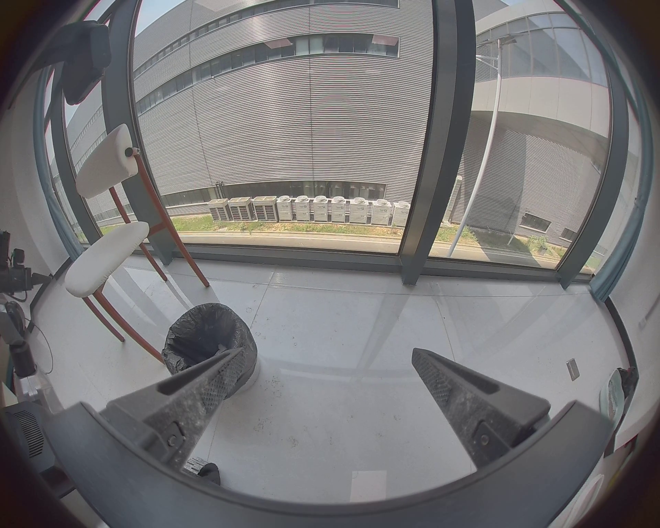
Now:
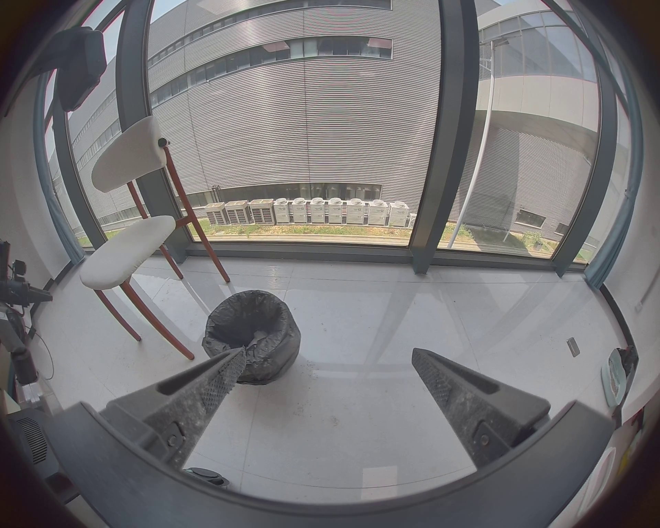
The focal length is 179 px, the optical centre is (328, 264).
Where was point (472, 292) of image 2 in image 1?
[466, 307]
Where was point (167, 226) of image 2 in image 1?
[139, 234]
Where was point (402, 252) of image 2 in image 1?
[391, 260]
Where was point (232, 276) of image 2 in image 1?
[214, 281]
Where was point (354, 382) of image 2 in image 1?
[319, 403]
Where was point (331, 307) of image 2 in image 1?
[305, 319]
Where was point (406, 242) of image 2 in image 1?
[398, 248]
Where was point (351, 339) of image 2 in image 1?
[322, 356]
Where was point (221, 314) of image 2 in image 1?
[181, 326]
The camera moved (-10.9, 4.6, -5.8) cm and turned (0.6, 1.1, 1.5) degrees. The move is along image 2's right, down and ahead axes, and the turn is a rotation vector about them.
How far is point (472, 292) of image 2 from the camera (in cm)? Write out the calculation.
Match in image 1: (466, 307)
Lens distortion: too large to triangulate
Depth by eye ≈ 76.3 cm
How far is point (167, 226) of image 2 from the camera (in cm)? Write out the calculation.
Match in image 1: (139, 234)
Lens distortion: too large to triangulate
Depth by eye ≈ 46.2 cm
